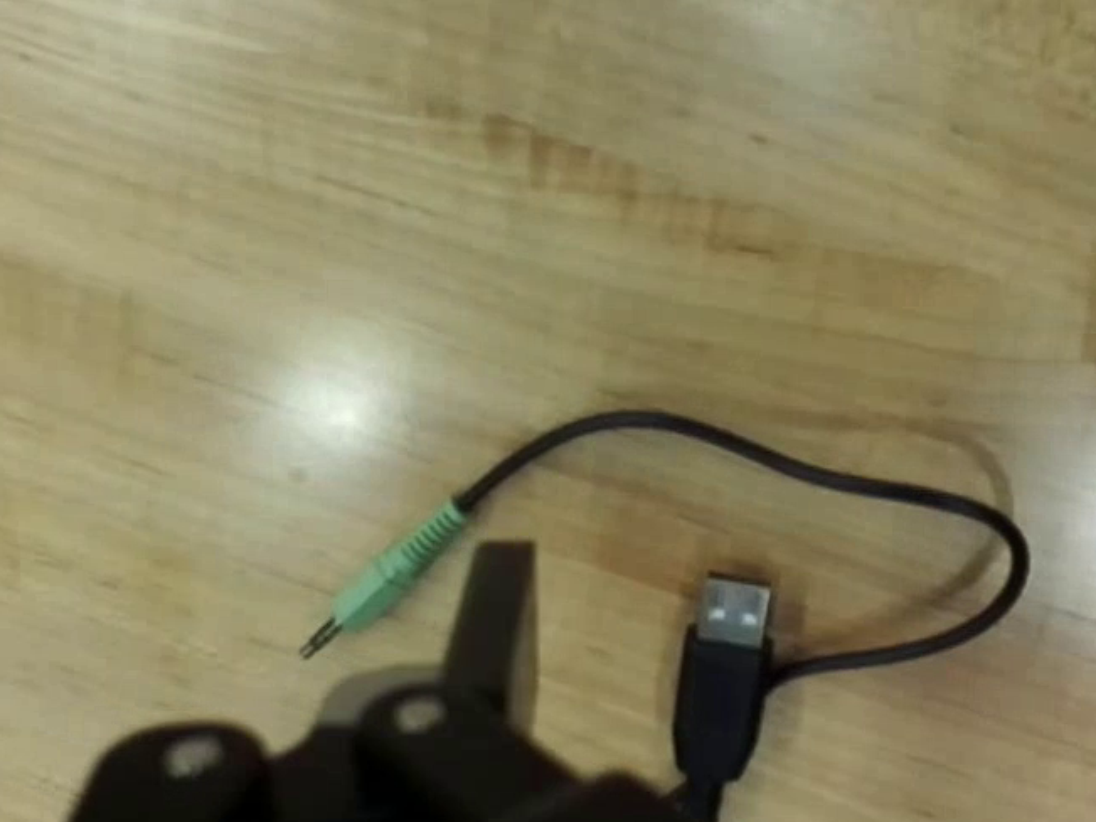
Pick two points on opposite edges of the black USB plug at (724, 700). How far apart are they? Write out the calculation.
Actual size ≈ 1.6 cm
Edge pixels: (677, 693), (764, 707)
Size in pixels = √((764 − 677)² + (707 − 693)²) = 88 px
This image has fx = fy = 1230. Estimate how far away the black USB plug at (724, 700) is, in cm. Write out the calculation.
Distance from the camera = focal length × actual size / size in pixels = 1230 × 1.6 / 88 = 22.4 cm
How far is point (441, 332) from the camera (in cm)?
22.6
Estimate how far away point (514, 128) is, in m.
0.209
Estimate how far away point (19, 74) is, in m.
0.226
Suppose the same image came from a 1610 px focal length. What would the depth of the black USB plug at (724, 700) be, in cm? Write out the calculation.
Distance from the camera = focal length × actual size / size in pixels = 1610 × 1.6 / 88 = 29.3 cm
